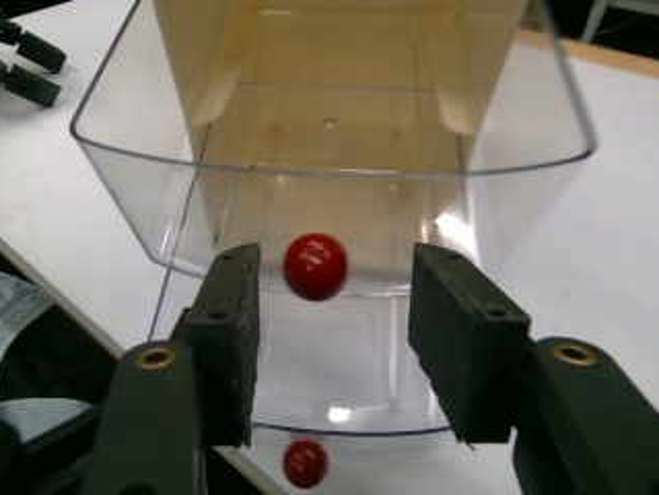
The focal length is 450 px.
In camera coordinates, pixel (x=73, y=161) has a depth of 33.6 cm.
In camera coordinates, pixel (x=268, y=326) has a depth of 24.2 cm.
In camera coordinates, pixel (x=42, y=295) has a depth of 36.0 cm.
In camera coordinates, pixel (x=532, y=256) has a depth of 28.4 cm.
